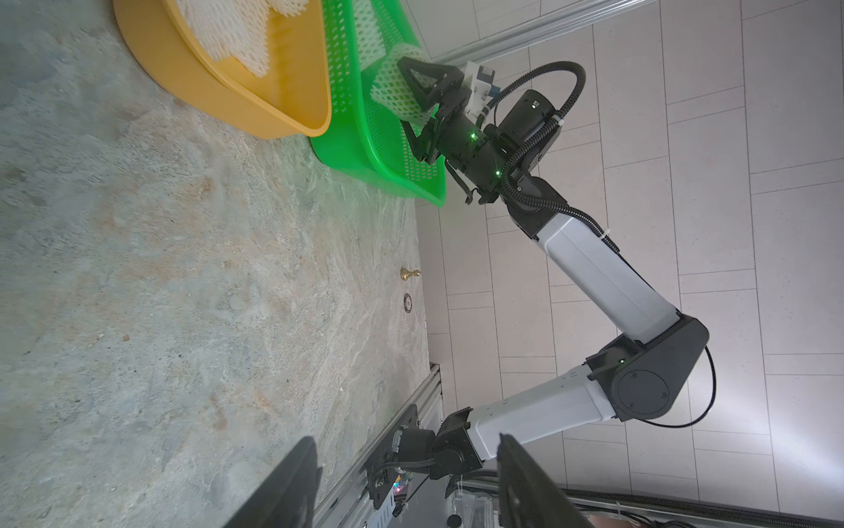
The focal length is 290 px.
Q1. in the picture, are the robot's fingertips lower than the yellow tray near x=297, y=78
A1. Yes.

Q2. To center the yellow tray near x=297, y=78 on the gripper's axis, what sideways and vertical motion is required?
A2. Left 11.4 cm and up 12.2 cm.

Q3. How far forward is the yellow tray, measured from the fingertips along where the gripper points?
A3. 28.9 cm.

